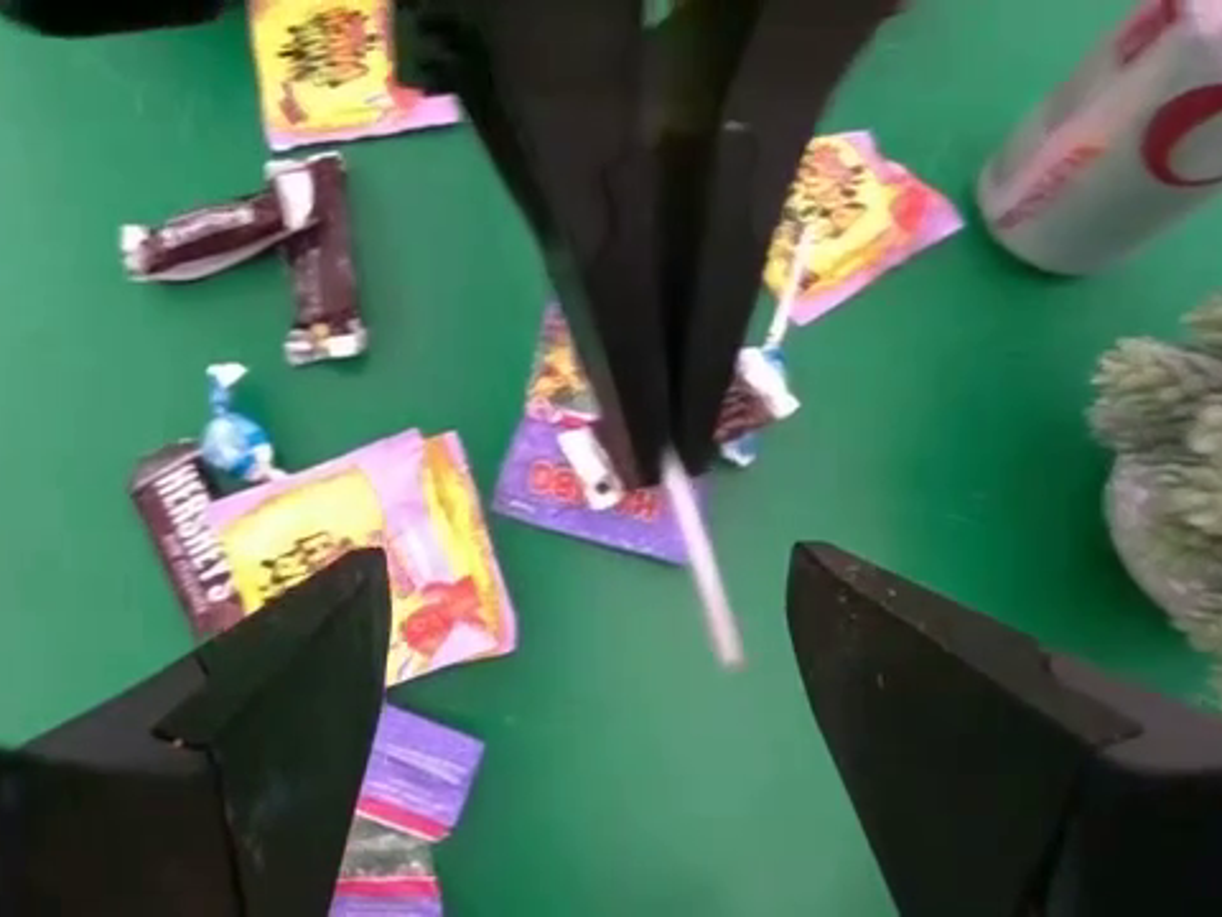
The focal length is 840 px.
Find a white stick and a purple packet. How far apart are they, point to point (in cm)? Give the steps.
White stick: at (675, 480), depth ≈ 13.0 cm
Purple packet: at (426, 755), depth ≈ 27.2 cm
Difference across the image ≈ 10.8 cm
Depth difference = 27.2 - 13.0 = 14.2 cm
Total distance = √(difference across the image² + depth difference²) = √(10.8² + 14.2²) = 17.8 cm
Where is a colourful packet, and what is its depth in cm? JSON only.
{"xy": [337, 100], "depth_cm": 34.2}
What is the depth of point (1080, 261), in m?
0.311
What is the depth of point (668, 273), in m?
0.126
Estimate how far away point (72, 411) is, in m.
0.316
